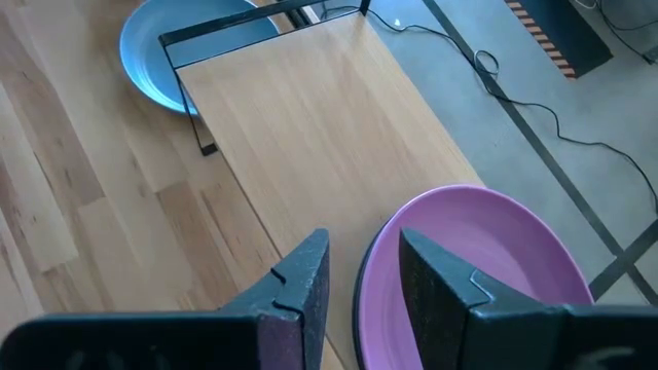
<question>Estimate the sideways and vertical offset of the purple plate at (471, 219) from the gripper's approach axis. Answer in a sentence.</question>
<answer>It's 0.10m right and 0.07m down.</answer>
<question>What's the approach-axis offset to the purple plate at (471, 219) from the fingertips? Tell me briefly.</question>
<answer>0.15m from the fingertips.</answer>
